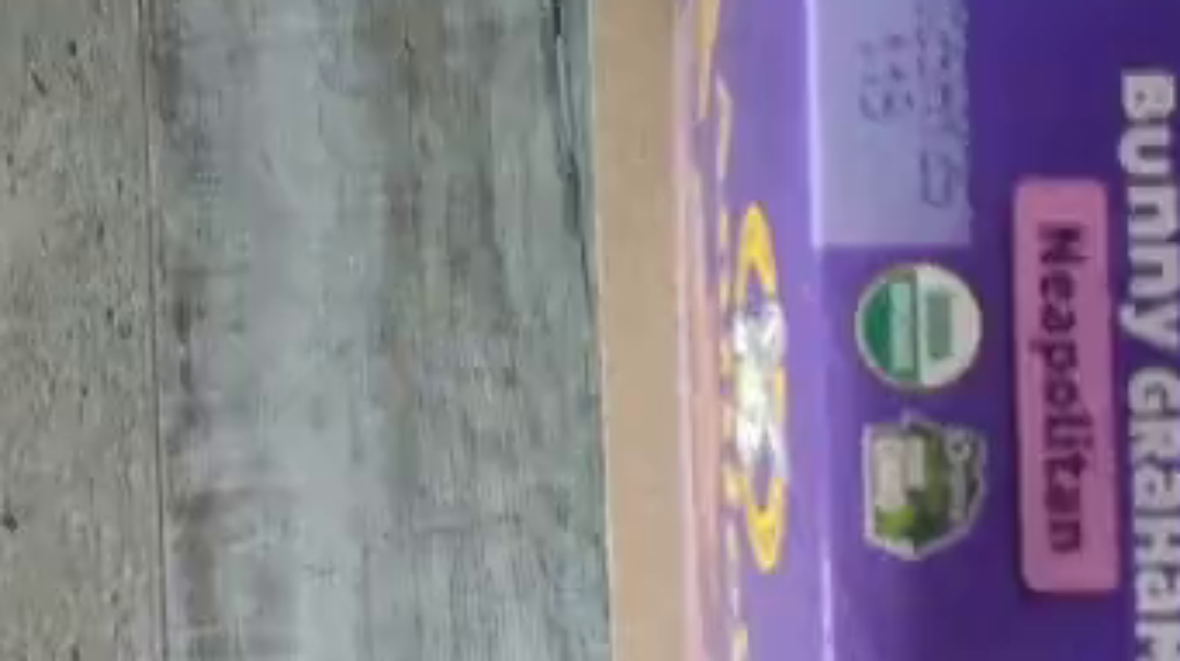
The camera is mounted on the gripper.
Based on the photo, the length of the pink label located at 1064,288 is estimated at 32 mm.
